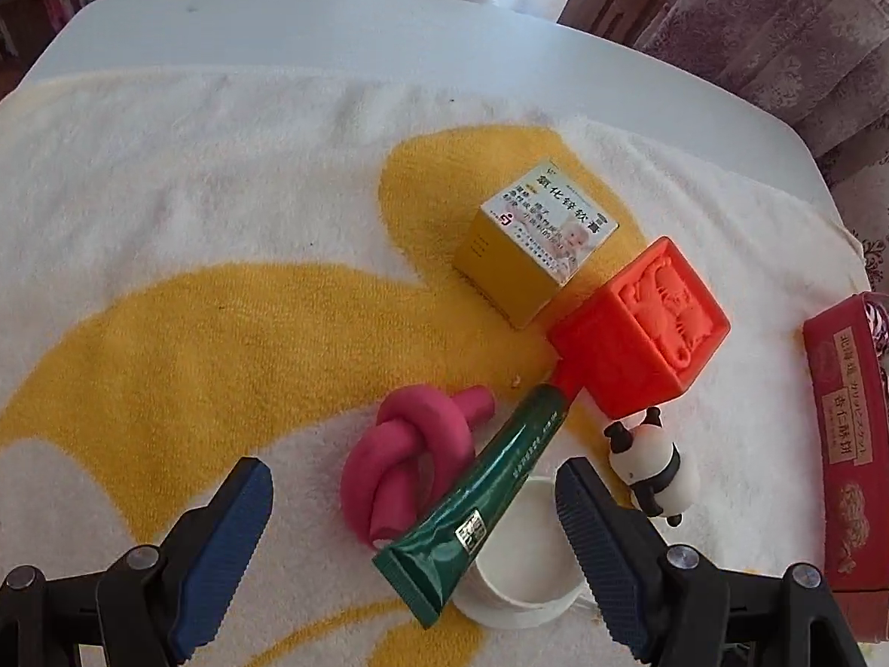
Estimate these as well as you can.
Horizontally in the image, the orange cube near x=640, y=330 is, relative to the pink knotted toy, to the right.
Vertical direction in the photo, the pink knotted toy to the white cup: down.
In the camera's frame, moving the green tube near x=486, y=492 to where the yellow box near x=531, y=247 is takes 0.023 m right, 0.081 m up and 0.035 m forward.
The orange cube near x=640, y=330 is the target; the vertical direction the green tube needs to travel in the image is up.
